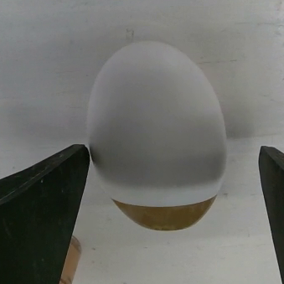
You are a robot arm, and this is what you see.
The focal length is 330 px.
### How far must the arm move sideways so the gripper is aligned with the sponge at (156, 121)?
left 6 millimeters

